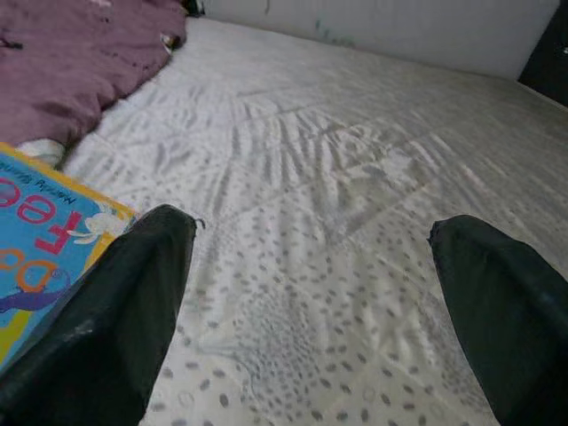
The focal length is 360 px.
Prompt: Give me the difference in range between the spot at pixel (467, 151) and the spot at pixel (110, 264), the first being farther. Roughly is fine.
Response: 25 inches, approximately.

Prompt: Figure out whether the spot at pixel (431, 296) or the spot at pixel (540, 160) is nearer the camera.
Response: The spot at pixel (431, 296) is the nearer one.

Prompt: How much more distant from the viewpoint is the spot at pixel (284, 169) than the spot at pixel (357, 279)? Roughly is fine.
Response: 6 inches farther.

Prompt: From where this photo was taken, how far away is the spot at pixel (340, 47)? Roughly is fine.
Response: 52 inches, roughly.

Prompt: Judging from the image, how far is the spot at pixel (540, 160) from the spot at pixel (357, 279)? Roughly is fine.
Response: Roughly 25 inches.

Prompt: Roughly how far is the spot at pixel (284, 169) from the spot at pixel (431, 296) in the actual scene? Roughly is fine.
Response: About 10 inches.

